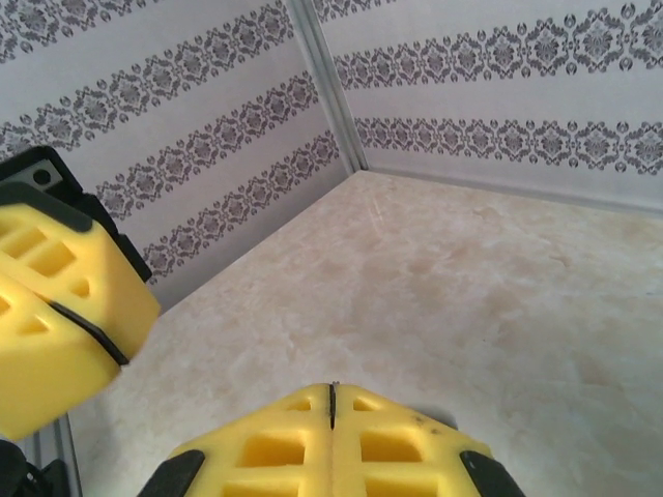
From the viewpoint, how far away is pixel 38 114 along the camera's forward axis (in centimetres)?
59.8

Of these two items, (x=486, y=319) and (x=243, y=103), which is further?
(x=243, y=103)

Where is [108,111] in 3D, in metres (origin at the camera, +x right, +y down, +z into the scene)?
(-0.360, -0.228, 0.650)

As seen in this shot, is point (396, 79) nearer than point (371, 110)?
Yes

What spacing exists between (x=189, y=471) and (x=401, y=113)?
31.33 inches

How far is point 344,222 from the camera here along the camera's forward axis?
766 mm

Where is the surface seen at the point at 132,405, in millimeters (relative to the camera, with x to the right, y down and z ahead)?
(-282, 216, 571)

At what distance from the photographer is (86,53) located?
0.613 meters

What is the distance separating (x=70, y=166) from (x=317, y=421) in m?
0.719

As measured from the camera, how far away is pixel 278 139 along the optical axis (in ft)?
2.769

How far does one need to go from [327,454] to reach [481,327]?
440mm

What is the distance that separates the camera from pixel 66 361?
0.092 metres

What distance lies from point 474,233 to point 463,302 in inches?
5.61

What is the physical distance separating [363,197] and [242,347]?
1.277 feet

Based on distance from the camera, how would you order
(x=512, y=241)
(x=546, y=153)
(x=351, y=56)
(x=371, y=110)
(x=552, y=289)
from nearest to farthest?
(x=552, y=289), (x=512, y=241), (x=546, y=153), (x=351, y=56), (x=371, y=110)

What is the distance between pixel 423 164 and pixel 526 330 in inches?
18.10

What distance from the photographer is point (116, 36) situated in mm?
630

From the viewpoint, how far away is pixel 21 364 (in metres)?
0.089

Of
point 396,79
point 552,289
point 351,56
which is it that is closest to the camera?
point 552,289

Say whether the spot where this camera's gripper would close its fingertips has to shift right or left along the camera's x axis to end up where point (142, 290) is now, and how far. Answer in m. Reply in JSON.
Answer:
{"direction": "left", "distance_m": 0.057}

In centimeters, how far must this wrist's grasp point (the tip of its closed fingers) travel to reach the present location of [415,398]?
36.1

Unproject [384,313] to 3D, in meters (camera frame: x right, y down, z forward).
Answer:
(0.070, 0.079, 0.538)

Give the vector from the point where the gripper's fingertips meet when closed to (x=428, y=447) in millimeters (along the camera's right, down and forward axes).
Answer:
(15, -4, -29)

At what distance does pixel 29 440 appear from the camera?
1.937 ft

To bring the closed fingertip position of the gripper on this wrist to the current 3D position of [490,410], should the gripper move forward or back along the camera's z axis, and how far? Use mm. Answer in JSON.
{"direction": "forward", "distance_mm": 292}

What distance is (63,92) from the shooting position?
1.998ft

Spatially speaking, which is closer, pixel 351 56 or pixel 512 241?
pixel 512 241
